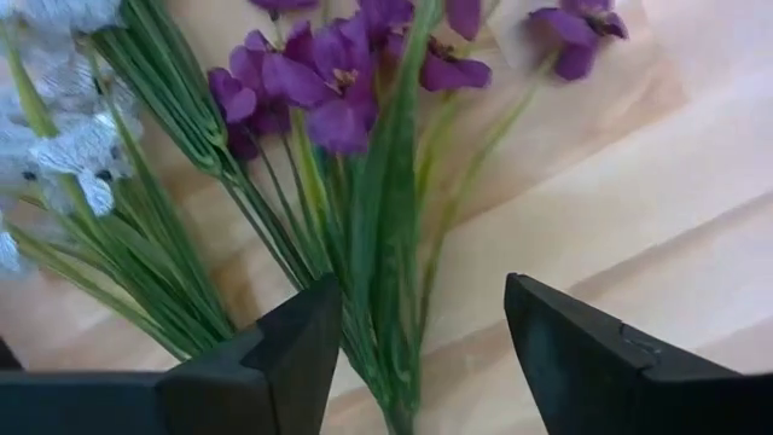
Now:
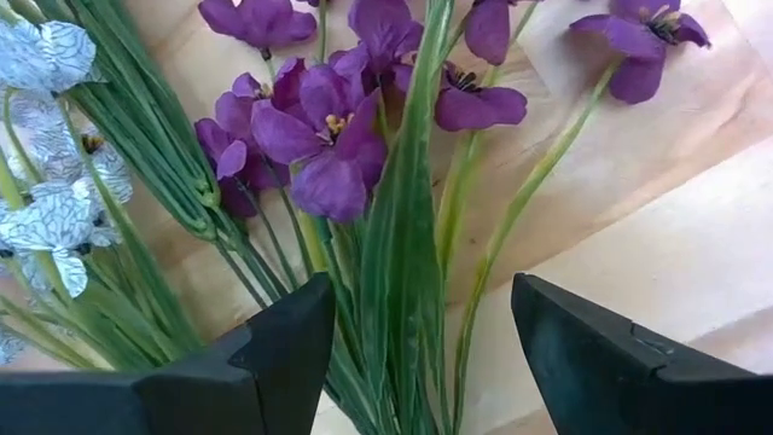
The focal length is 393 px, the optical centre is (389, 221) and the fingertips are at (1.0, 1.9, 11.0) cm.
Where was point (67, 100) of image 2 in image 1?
[84, 42]
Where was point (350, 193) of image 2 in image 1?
[353, 133]
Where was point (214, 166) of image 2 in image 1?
[223, 110]
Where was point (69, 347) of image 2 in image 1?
[76, 270]
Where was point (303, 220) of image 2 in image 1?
[301, 161]
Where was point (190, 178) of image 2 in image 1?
[200, 118]
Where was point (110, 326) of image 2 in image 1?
[122, 248]
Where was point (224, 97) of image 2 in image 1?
[236, 49]
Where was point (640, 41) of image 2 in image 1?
[579, 32]
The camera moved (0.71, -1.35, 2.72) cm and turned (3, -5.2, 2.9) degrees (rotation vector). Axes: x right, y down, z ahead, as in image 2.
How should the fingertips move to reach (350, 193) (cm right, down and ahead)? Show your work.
In image 1: (353, 133)
Lens distortion: small
Without the rotation = (353, 133) rotated by (-3, 5.2, -2.9) degrees = (385, 156)
Parallax in y = 156 - 193 = -37 px
Pixels from centre = 156 - 221 = -65 px
Depth = (focal length * move down - pixels from centre * move ahead) / parallax = (393 * (-1.35) - (-65) * 2.72) / (-37) = (-530.55 - (-176.8)) / (-37) = -353.75 / (-37) = 9.6 cm
Right of the camera = (x - centre x) * depth / focal length = (350 - 389) * 9.6 / 393 = -1.0 cm
Down from the camera = (y - centre y) * depth / focal length = (193 - 221) * 9.6 / 393 = -0.7 cm
Offset = (right, down, depth) - fingertips = (-1.0, -0.7, 9.6) - (1.0, 1.9, 11.0) = (-2.0, -2.6, -1.4) cm
Between the fingers? no
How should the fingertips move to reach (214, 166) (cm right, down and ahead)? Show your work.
In image 1: (223, 110)
Lens distortion: small
Without the rotation = (223, 110) rotated by (-3, 5.2, -2.9) degrees = (261, 142)
Parallax in x = 261 - 214 = 47 px
Pixels from centre = 261 - 389 = -128 px
Depth = (focal length * move right - pixels from centre * move ahead) / parallax = (393 * 0.71 - (-128) * 2.72) / 47 = (279.03 - (-348.16)) / 47 = 627.19 / 47 = 13.3 cm
Right of the camera = (x - centre x) * depth / focal length = (214 - 389) * 13.3 / 393 = -5.9 cm
Down from the camera = (y - centre y) * depth / focal length = (166 - 221) * 13.3 / 393 = -1.9 cm
Offset = (right, down, depth) - fingertips = (-5.9, -1.9, 13.3) - (1.0, 1.9, 11.0) = (-6.9, -3.8, 2.3) cm
Between the fingers? no
